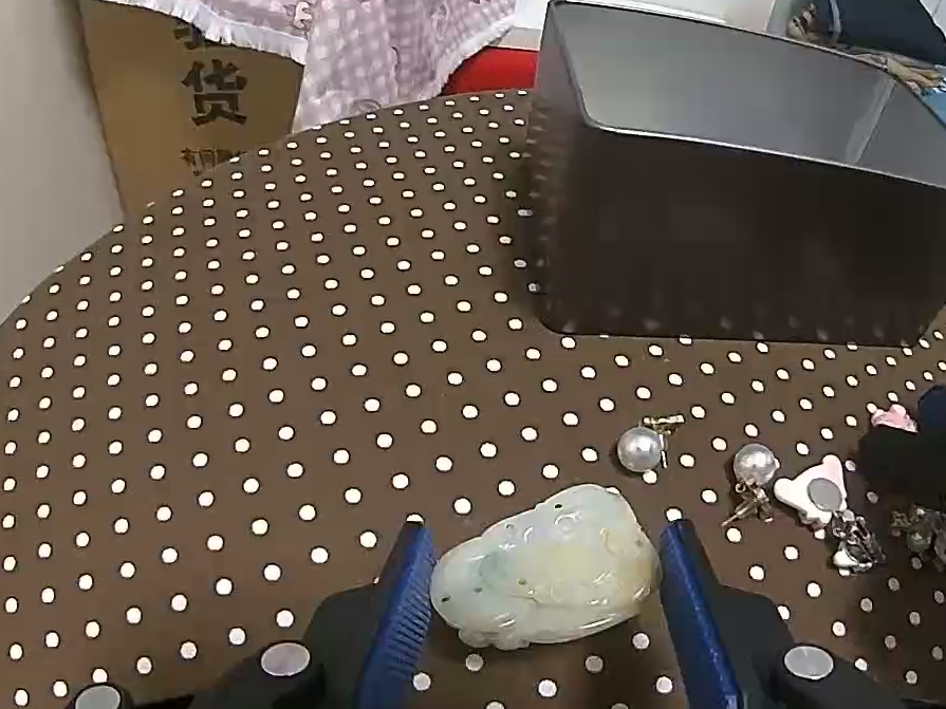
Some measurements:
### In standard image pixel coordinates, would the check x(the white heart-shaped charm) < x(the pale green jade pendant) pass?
no

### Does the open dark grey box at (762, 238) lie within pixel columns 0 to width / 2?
no

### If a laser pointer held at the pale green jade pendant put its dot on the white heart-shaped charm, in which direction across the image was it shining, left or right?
right

